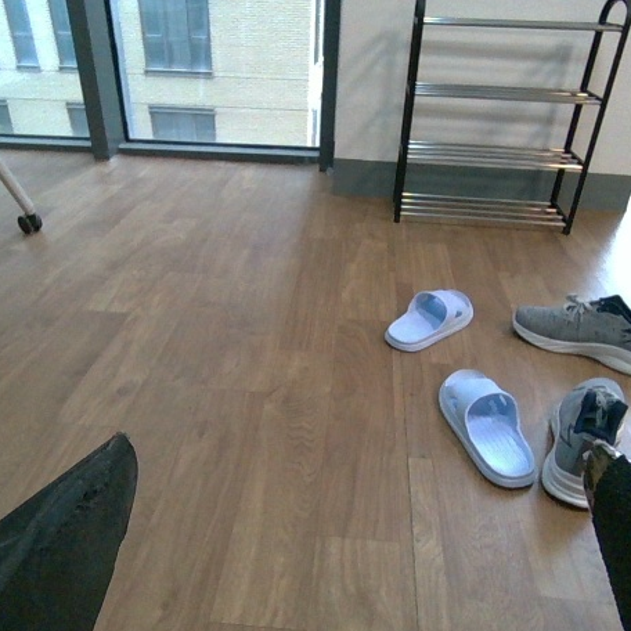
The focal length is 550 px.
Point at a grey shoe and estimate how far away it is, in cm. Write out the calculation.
Location: (601, 330)
Opposite edges: (585, 355), (602, 298)
Span in pixels = √((602 - 585)² + (355 - 298)²) = 59 px
Physical span ≈ 10.7 cm
Depth = focal length × physical span / span in pixels = 550 × 10.7 / 59 = 99.7 cm
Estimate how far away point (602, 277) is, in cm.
129.4
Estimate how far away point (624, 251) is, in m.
1.430
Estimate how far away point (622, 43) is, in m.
1.328
